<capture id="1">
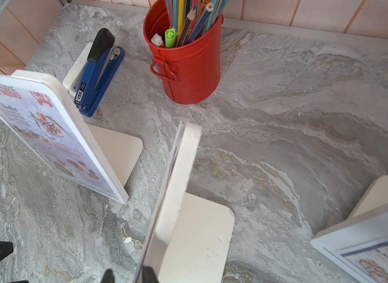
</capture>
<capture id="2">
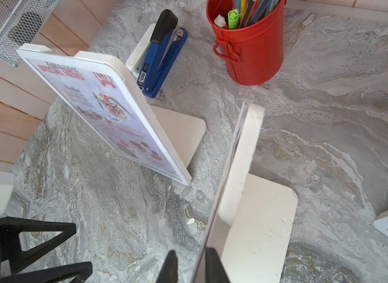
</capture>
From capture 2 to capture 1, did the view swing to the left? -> no
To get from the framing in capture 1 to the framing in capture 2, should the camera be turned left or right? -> left
